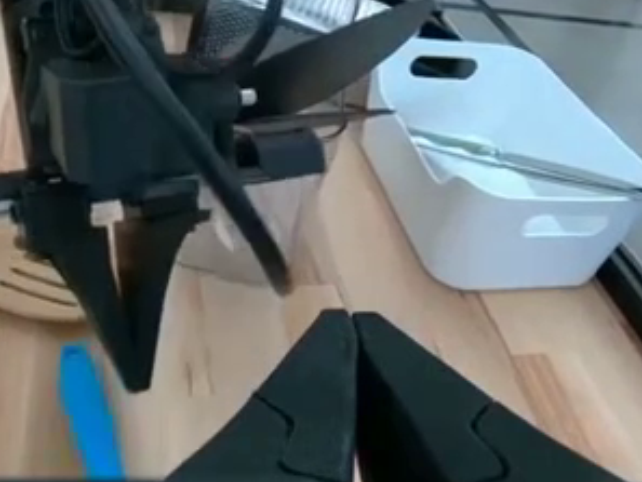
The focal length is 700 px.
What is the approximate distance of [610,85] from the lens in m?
3.06

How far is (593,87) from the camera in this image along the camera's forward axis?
118.50 inches

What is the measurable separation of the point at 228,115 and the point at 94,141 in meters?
0.05

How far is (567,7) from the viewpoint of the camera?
361.6cm

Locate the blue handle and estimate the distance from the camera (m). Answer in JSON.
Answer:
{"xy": [91, 422], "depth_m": 0.320}

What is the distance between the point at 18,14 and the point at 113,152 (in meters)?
0.07

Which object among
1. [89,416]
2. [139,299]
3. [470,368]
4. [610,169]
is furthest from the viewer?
[610,169]

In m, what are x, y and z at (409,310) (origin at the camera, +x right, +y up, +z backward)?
(0.053, -0.041, -0.428)

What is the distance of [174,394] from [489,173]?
0.875 ft

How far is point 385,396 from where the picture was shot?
79 mm

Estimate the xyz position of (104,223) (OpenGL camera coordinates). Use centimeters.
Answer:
(-8.8, 0.7, -28.1)

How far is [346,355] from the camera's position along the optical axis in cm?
8.7

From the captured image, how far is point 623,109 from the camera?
9.579 feet

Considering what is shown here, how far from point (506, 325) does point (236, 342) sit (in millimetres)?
168

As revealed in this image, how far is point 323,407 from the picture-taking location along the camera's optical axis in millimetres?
73

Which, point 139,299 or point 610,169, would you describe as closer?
point 139,299

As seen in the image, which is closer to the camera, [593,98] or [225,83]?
[225,83]

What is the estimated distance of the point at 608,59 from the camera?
129.49 inches
